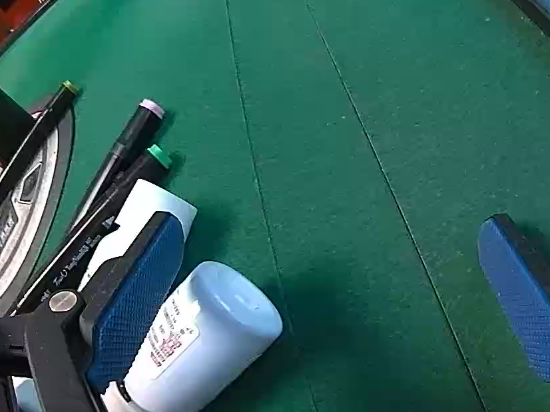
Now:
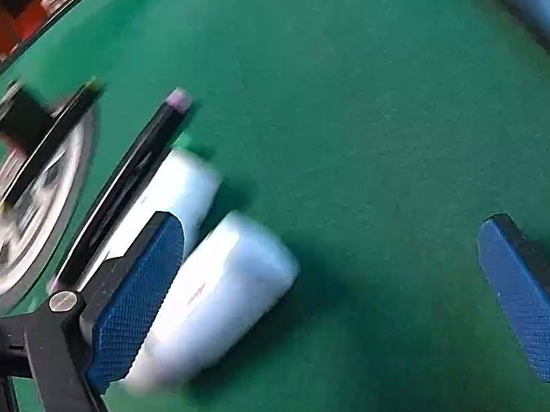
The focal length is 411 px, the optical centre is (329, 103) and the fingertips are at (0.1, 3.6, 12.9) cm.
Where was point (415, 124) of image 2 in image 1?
[420, 123]
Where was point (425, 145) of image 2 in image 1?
[430, 144]
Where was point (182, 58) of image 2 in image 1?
[173, 50]
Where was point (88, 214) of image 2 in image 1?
[69, 227]
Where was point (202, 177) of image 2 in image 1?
[174, 195]
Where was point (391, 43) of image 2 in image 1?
[390, 41]
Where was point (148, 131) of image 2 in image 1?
[125, 138]
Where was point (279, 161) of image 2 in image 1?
[275, 161]
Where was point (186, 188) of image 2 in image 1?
[161, 204]
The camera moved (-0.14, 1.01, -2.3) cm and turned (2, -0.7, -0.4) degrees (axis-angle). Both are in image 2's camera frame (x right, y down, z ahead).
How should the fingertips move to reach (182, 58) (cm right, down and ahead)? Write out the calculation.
Same point in image 1: (173, 50)
Lens distortion: small
Corrected for the turn = (173, 50) rotated by (-2, 0.7, 0.4) degrees = (180, 64)
Disparity in y = 64 - 58 = 6 px, too small to triangulate
Depth by eye ≈ 29.1 cm
Right of the camera ≈ -11.0 cm
Down from the camera ≈ -3.4 cm
Offset = (right, down, depth) - fingertips = (-11.0, -3.4, 29.1) - (0.1, 3.6, 12.9) = (-11.1, -7.0, 16.2) cm
Would the fingertips close on that exact spot? no
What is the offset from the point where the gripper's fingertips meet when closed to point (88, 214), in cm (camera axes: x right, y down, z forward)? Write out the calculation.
Same point in image 1: (69, 227)
Lens distortion: too large to triangulate
Depth by eye ≈ 20.5 cm
Right of the camera ≈ -14.2 cm
Down from the camera ≈ 6.5 cm
Offset = (right, down, depth) - fingertips = (-14.2, 6.5, 20.5) - (0.1, 3.6, 12.9) = (-14.3, 2.9, 7.6) cm
Would the fingertips close on that exact spot? no
